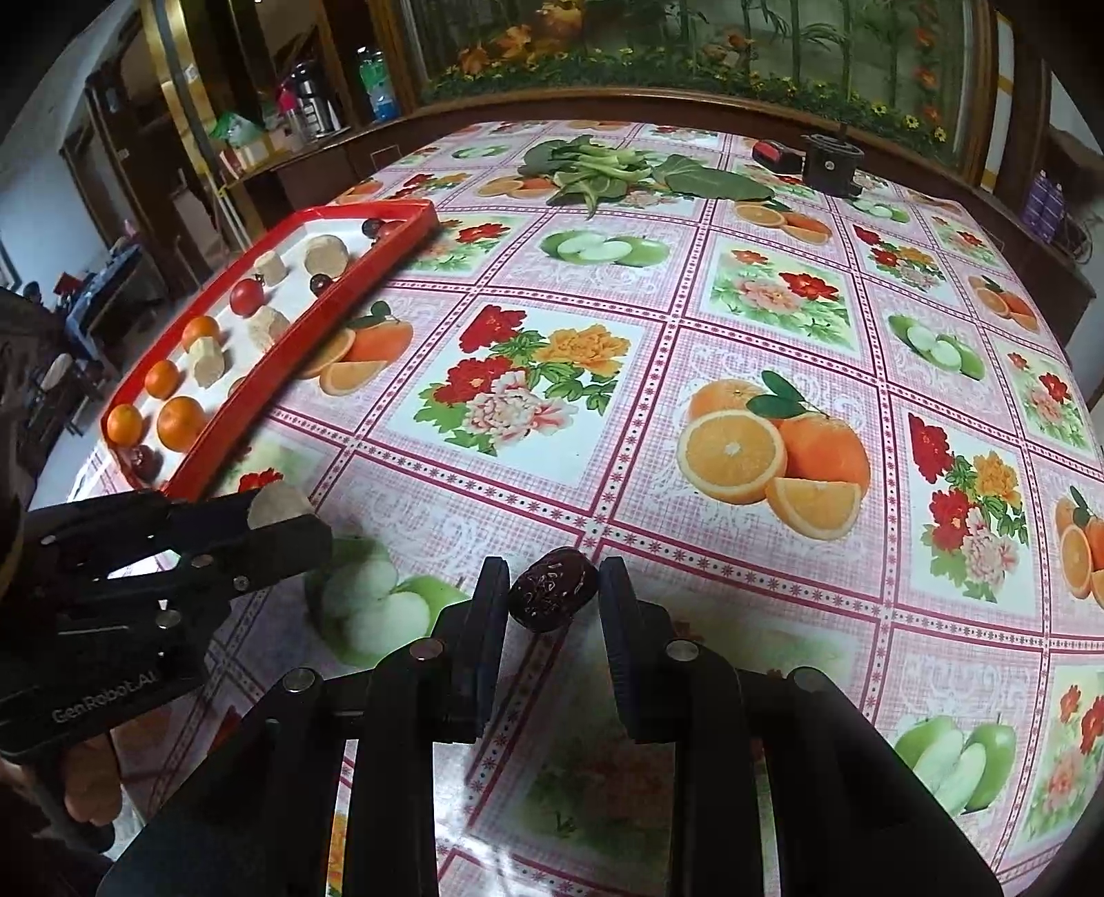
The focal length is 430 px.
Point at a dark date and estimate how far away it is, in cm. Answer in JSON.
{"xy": [550, 593], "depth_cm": 11.5}
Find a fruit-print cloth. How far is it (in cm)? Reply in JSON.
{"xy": [526, 421], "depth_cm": 18.2}
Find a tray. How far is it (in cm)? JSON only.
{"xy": [185, 475], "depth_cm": 16.4}
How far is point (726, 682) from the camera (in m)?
0.066
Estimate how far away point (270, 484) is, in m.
0.131
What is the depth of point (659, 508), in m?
0.153
